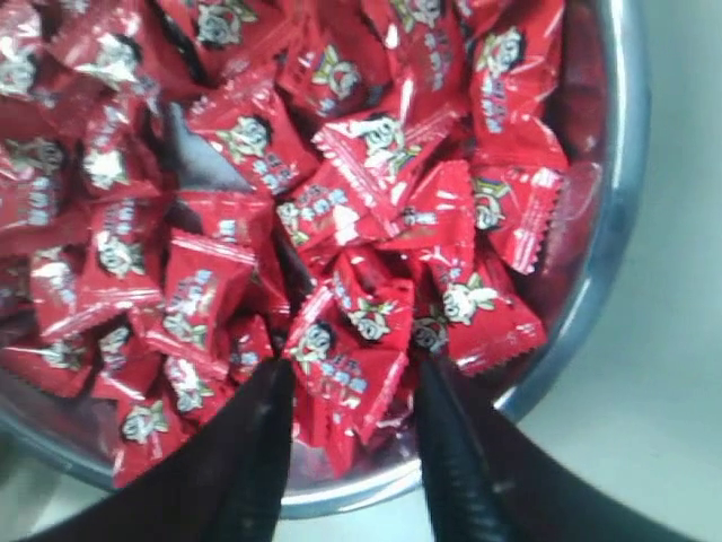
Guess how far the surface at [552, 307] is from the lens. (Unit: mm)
145 mm
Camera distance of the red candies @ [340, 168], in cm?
15.6 cm
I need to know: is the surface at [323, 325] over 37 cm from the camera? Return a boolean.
false
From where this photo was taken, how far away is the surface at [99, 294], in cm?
17.8 cm
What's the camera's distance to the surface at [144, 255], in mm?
173 mm
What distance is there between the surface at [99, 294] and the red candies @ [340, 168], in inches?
3.5 in
